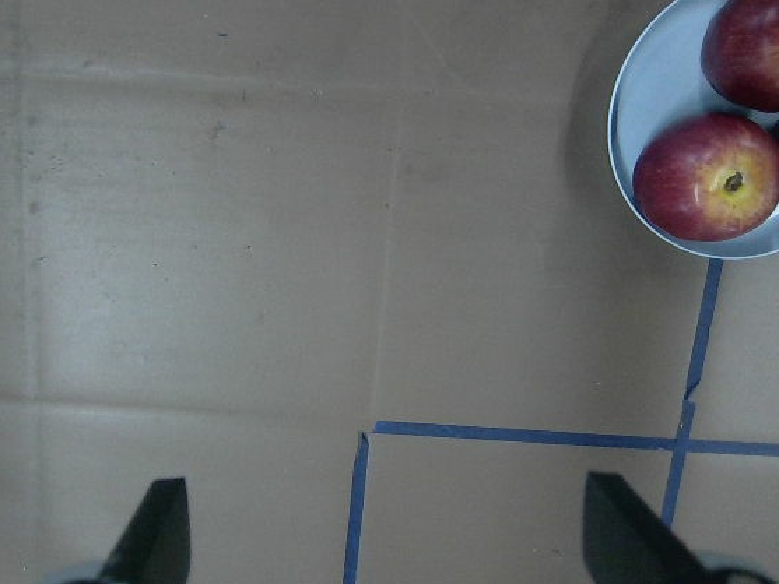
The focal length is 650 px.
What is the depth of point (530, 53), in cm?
42.8
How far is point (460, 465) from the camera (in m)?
0.486
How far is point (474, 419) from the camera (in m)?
0.479
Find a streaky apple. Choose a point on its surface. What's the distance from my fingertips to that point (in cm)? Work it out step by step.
Where the fingertips would meet: pixel (382, 492), depth ≈ 16.0 cm
Streaky apple: pixel (705, 179), depth ≈ 37.6 cm
Ahead = object depth − fingertip depth = 37.6 − 16.0 = 21.6 cm
Right of the fingertips ≈ 20.4 cm
Down from the fingertips ≈ -10.4 cm
Total distance = √(ahead² + right² + down²) = √(21.6² + 20.4² + (-10.4)²) = 31.5 cm
